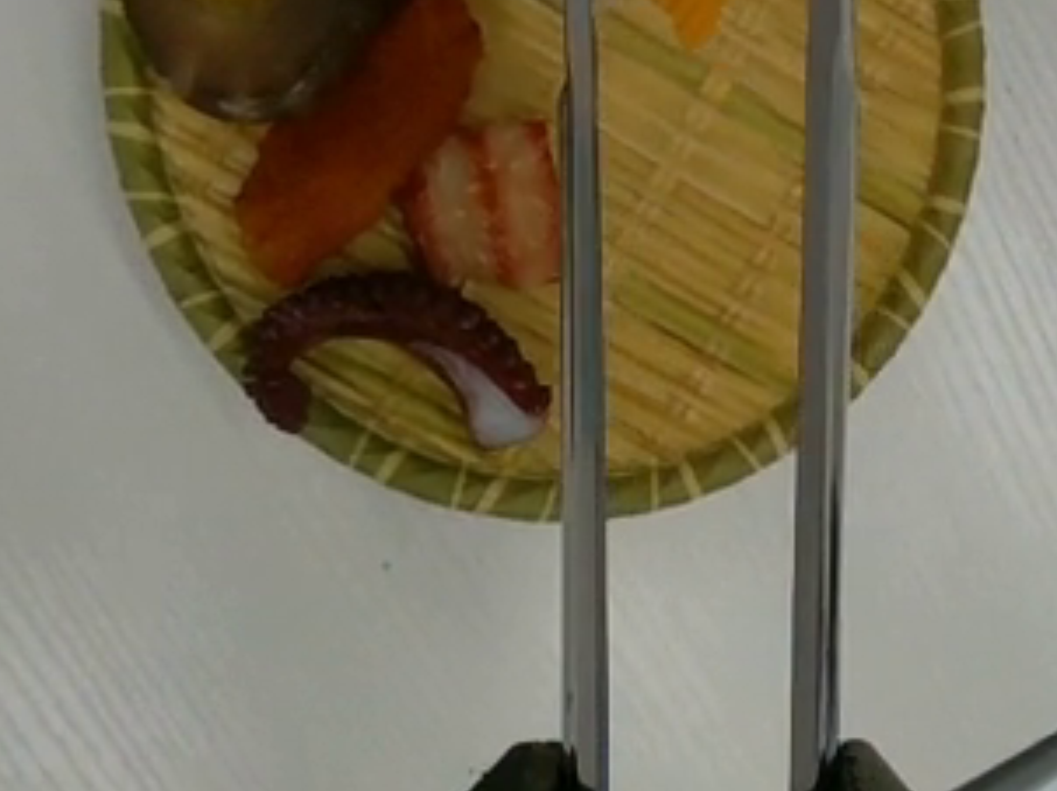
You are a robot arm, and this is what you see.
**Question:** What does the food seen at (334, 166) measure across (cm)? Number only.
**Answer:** 2.2

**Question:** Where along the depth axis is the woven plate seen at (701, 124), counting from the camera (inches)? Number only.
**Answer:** 11.6

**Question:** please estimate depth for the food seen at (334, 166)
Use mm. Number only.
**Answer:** 264

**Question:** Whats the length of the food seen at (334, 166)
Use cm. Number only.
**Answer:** 6.3

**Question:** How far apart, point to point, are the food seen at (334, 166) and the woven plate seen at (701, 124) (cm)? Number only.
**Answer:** 8.0

